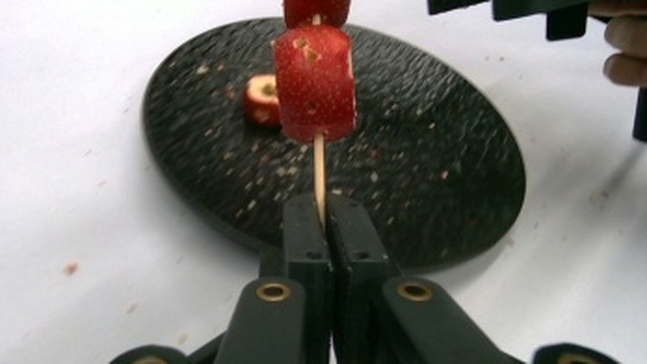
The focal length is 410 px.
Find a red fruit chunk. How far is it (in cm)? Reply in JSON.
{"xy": [315, 86], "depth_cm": 8.6}
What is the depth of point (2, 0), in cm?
28.8
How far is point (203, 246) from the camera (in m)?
0.182
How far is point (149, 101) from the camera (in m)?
0.205
